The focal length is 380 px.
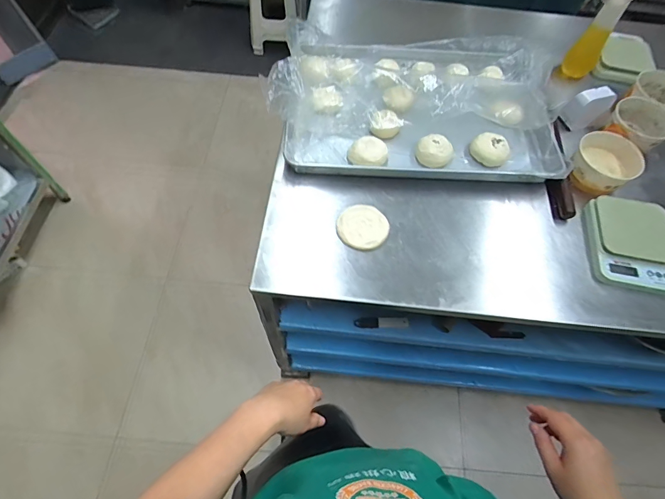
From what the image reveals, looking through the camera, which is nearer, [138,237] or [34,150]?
[138,237]

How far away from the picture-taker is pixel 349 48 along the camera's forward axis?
1.004m

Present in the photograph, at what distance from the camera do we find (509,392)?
132.5cm

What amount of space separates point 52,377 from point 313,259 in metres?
1.293

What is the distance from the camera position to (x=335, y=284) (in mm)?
701

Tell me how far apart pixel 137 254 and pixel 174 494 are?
1.570 metres

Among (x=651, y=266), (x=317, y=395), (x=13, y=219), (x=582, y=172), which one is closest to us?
(x=317, y=395)

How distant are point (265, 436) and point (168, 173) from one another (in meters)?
1.820

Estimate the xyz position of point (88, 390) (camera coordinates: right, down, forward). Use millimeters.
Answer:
(-895, 516, 1394)

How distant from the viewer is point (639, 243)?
2.753 feet

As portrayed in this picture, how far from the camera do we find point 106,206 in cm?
185.3

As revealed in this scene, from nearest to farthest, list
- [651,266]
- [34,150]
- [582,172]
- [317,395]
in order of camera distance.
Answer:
[317,395]
[651,266]
[582,172]
[34,150]

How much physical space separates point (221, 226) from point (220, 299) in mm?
439

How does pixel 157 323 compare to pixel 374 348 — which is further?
pixel 157 323

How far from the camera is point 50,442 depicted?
1314 millimetres

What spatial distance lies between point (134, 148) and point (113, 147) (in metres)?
0.112

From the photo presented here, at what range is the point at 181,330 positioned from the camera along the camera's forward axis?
4.910 feet

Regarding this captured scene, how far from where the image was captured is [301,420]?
0.469 m

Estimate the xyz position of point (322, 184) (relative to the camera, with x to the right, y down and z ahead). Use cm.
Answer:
(-2.1, -14.2, 83.0)

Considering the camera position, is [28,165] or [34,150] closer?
[28,165]

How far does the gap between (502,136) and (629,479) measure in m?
1.398

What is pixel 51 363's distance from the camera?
143.5 centimetres

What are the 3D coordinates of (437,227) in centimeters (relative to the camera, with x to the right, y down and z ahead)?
(21.7, -4.5, 78.7)
